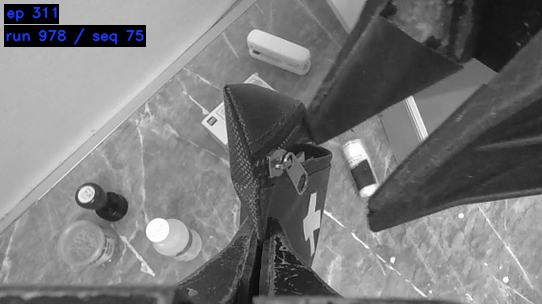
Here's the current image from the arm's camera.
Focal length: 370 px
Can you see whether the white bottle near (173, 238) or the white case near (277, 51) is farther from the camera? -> The white case is the more distant one.
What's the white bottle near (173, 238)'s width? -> Approximately 4.8 cm.
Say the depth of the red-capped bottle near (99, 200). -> I'd estimate 48.8 cm.
